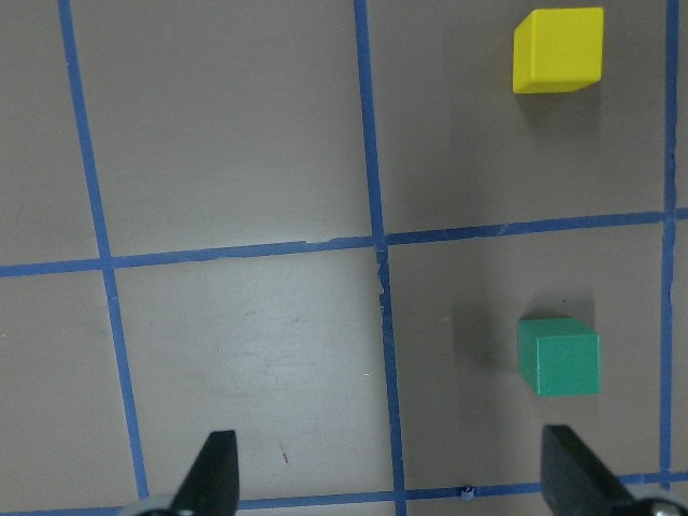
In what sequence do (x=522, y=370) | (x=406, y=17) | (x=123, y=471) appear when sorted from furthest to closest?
(x=123, y=471)
(x=522, y=370)
(x=406, y=17)

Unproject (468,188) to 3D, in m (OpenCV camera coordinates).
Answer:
(0.101, -0.060, 0.416)

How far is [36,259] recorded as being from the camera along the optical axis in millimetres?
437

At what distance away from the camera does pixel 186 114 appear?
41.3 cm

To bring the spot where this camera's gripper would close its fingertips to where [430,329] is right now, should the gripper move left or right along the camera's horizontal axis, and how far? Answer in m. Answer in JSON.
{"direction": "right", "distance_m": 0.061}

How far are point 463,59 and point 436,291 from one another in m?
0.191

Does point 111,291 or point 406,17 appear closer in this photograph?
point 406,17

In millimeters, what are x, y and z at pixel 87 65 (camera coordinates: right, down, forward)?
(-213, -161, 409)

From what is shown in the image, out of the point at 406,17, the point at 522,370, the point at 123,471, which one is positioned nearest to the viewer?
the point at 406,17

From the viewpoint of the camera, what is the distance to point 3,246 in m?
0.436

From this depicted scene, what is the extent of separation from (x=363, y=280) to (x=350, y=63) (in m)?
0.178

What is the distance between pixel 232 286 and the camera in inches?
17.14

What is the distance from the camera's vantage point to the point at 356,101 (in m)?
0.408

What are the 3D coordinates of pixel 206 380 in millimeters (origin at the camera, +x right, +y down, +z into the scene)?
(-126, 108, 450)

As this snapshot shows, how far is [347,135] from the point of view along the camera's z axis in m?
0.412

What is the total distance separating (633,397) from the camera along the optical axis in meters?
0.440

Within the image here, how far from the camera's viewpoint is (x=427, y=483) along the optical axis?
0.459 m

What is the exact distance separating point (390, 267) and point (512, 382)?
5.88 inches

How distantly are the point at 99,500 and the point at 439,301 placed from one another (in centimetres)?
37.1

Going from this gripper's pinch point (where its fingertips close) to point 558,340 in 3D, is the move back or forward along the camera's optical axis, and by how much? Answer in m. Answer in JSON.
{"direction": "forward", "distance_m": 0.224}

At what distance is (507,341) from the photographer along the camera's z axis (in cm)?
43.5

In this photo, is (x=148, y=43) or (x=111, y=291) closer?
(x=148, y=43)

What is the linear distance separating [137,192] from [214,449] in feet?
1.127

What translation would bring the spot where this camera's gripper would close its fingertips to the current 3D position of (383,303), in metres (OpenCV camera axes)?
(0.019, -0.019, 0.274)

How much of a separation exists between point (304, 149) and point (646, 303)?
12.57 inches

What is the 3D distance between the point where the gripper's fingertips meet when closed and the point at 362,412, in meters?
0.300

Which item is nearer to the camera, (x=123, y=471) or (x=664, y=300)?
(x=664, y=300)
